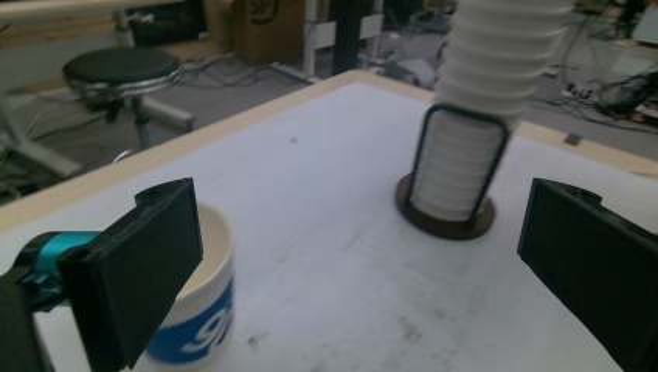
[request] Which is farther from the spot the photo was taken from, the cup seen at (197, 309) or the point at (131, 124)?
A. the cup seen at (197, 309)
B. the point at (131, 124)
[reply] B. the point at (131, 124)
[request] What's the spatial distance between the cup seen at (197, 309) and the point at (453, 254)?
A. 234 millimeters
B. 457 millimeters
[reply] A. 234 millimeters
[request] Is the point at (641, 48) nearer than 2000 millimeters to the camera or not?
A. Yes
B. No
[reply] B. No
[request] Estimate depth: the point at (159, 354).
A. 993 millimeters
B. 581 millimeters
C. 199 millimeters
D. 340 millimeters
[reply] C. 199 millimeters
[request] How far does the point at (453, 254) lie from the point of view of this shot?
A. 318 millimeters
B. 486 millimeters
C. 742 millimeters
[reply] A. 318 millimeters
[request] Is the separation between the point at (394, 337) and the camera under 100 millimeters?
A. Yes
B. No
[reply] B. No
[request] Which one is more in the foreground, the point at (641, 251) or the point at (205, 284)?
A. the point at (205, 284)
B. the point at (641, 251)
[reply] B. the point at (641, 251)
